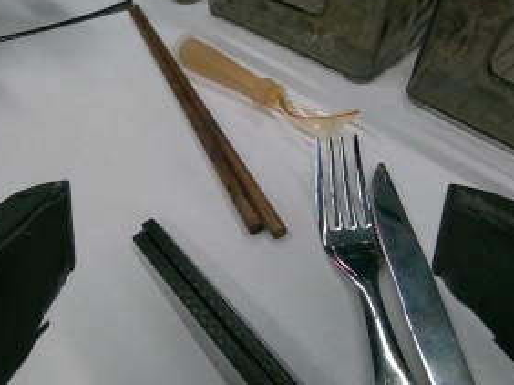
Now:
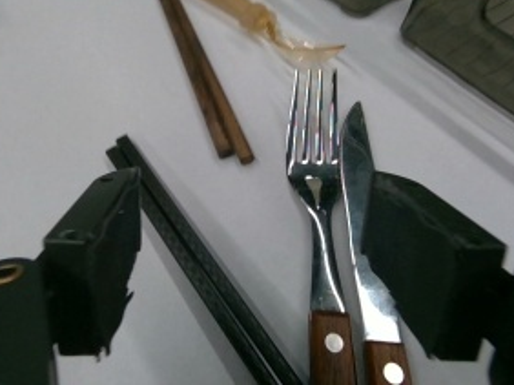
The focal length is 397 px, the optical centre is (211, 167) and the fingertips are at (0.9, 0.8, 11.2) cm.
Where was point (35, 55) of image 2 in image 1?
[53, 146]
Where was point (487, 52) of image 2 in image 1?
[497, 103]
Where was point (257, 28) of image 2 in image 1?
[269, 102]
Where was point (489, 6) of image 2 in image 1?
[491, 61]
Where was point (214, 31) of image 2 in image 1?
[226, 109]
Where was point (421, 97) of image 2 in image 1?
[442, 153]
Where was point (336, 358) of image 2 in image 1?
out of view
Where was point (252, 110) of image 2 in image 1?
[276, 182]
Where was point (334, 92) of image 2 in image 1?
[357, 156]
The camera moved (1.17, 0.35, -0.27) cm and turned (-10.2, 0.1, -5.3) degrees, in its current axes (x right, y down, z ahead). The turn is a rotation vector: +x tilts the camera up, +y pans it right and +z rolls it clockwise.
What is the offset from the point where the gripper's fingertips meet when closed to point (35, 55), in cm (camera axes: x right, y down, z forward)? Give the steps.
Match in image 1: (53, 146)
Lens distortion: small
Without the rotation = (53, 146) rotated by (10.2, -0.1, 5.3) degrees = (54, 59)
Shift in x = 54 - 35 = 19 px
Pixels from centre = 54 - 211 = -157 px
Depth = (focal length × move right - pixels from centre × move ahead) / shift = (397 × 1.17 - (-157) × (-0.27)) / 19 = (464.49 - 42.39) / 19 = 422.1 / 19 = 22.2 cm
Right of the camera = (x - centre x) × depth / focal length = (35 - 211) × 22.2 / 397 = -9.8 cm
Down from the camera = (y - centre y) × depth / focal length = (55 - 167) × 22.2 / 397 = -6.3 cm
Offset = (right, down, depth) - fingertips = (-9.8, -6.3, 22.2) - (0.9, 0.8, 11.2) = (-10.7, -7.1, 11.0) cm
Between the fingers? no
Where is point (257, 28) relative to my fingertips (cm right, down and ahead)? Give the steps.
Match in image 1: (269, 102)
Lens distortion: small
Without the rotation = (269, 102) rotated by (10.2, -0.1, 5.3) degrees = (280, 33)
Shift in x = 280 - 257 = 23 px
Pixels from centre = 280 - 211 = 69 px
Depth = (focal length × move right - pixels from centre × move ahead) / shift = (397 × 1.17 - 69 × (-0.27)) / 23 = (464.49 - (-18.63)) / 23 = 483.12 / 23 = 21.0 cm
Right of the camera = (x - centre x) × depth / focal length = (257 - 211) × 21.0 / 397 = 2.4 cm
Down from the camera = (y - centre y) × depth / focal length = (28 - 167) × 21.0 / 397 = -7.4 cm
Offset = (right, down, depth) - fingertips = (2.4, -7.4, 21.0) - (0.9, 0.8, 11.2) = (1.5, -8.2, 9.8) cm
Between the fingers? no
